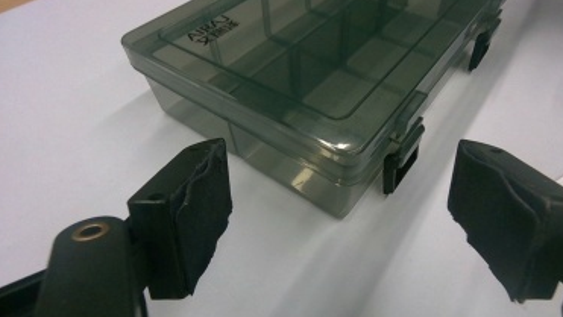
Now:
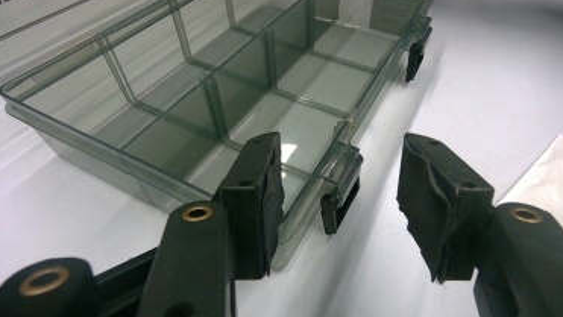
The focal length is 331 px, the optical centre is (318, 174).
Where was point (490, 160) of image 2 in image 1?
[547, 146]
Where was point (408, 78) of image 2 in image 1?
[472, 65]
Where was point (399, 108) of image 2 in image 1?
[460, 92]
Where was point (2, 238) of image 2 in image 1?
[121, 166]
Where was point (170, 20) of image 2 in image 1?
[258, 0]
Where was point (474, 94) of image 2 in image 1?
[537, 85]
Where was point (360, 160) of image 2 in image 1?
[422, 129]
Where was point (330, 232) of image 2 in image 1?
[387, 191]
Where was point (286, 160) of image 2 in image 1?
hidden
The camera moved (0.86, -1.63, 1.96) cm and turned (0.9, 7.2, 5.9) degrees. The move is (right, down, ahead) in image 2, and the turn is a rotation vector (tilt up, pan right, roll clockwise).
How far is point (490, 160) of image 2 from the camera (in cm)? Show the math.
Same point in image 1: (547, 146)
Lens distortion: small
Corrected for the turn = (547, 146) rotated by (-0.9, -7.2, -5.9) degrees = (486, 133)
Shift in y = 133 - 160 = -27 px
Pixels from centre = 133 - 174 = -41 px
Depth = (focal length * move down - pixels from centre * move ahead) / shift = (331 * (-1.63) - (-41) * 1.96) / (-27) = (-539.53 - (-80.36)) / (-27) = -459.17 / (-27) = 17.0 cm
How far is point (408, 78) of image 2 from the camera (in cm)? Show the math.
Same point in image 1: (472, 65)
Lens distortion: small
Corrected for the turn = (472, 65) rotated by (-0.9, -7.2, -5.9) degrees = (412, 63)
Shift in y = 63 - 78 = -15 px
Pixels from centre = 63 - 174 = -111 px
Depth = (focal length * move down - pixels from centre * move ahead) / shift = (331 * (-1.63) - (-111) * 1.96) / (-15) = (-539.53 - (-217.56)) / (-15) = -321.97 / (-15) = 21.5 cm
